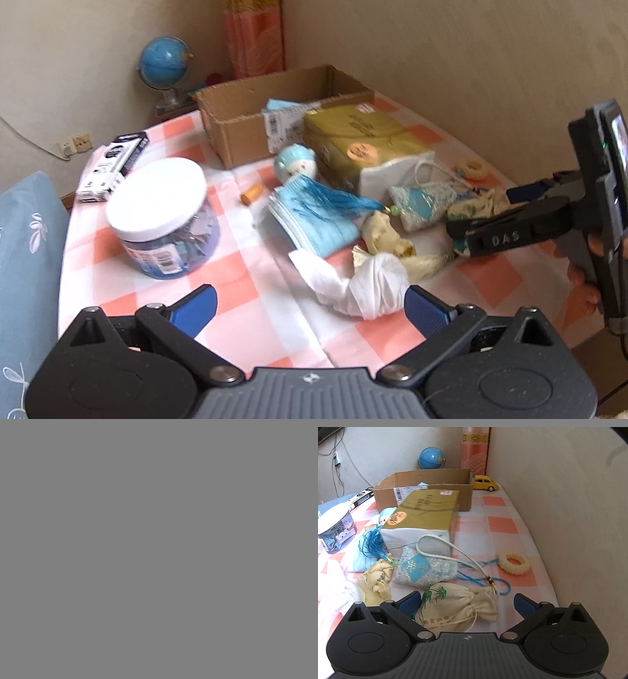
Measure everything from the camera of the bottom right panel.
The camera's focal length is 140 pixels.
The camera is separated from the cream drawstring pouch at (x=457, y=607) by 11.5 cm.
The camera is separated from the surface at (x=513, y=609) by 16.0 cm.
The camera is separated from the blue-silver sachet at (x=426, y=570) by 16.7 cm.
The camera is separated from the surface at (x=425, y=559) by 17.2 cm.
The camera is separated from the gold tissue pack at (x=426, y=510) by 18.6 cm.
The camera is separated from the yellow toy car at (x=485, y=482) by 39.2 cm.
